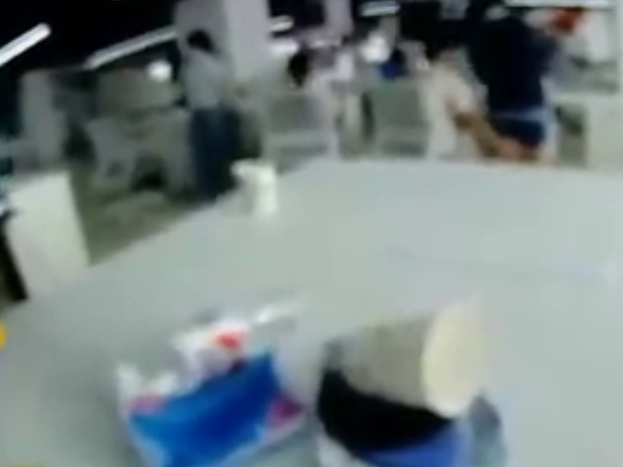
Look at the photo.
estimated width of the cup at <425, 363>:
5.9cm
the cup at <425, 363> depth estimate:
27.0cm
